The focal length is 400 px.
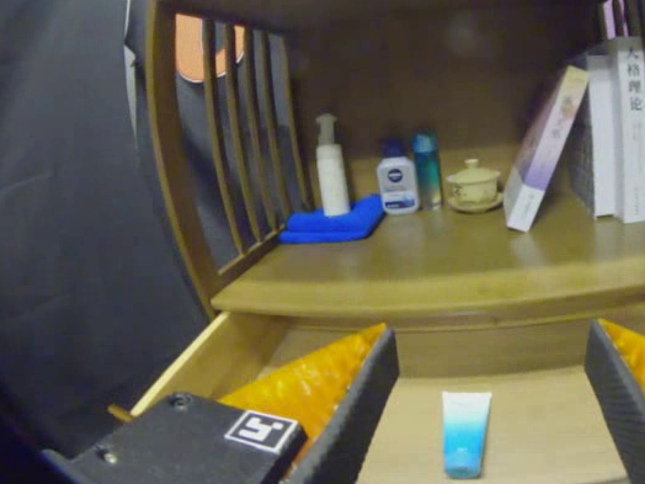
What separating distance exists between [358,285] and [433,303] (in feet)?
0.310

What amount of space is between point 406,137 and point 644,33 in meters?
0.410

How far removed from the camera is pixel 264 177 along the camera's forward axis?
575mm

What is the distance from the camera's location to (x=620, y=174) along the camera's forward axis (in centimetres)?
36.9

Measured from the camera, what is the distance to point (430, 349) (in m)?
0.429

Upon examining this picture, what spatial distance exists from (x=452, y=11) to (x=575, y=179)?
0.372 meters

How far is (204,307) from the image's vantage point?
44.1 centimetres

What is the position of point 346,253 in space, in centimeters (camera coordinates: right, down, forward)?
(3.1, 1.6, 52.1)

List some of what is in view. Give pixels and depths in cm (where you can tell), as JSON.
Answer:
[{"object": "folded blue cloth", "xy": [334, 223], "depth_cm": 57.3}, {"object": "lidded cup", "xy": [472, 187], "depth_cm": 53.9}, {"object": "blue-and-white tube", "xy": [464, 432]}, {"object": "pulled-out drawer", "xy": [548, 451], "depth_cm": 25.4}, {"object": "countertop", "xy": [489, 266], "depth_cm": 39.2}]

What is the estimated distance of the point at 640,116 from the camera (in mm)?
322

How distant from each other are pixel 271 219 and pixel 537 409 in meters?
0.449

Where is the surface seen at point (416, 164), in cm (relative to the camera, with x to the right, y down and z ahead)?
(14.9, -14.2, 60.8)

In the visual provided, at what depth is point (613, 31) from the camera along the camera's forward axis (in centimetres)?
39.3

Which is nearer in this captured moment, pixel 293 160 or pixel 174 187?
pixel 174 187

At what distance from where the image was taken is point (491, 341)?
1.330 ft

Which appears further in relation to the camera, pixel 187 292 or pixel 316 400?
pixel 187 292

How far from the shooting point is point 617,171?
379 mm

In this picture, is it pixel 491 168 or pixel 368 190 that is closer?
pixel 491 168
